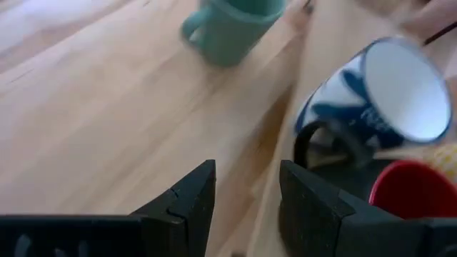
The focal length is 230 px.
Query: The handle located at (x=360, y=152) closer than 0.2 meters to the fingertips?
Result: yes
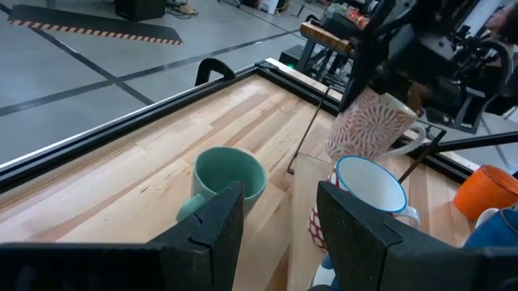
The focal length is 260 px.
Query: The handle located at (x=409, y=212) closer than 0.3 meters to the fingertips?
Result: yes
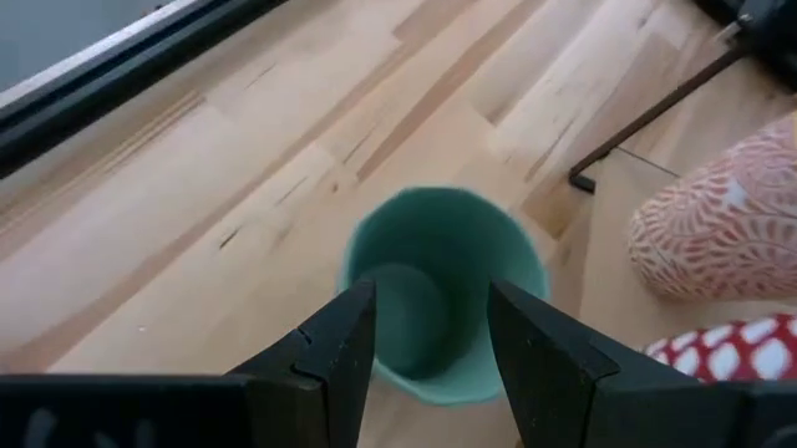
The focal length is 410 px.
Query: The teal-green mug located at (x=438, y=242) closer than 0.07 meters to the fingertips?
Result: no
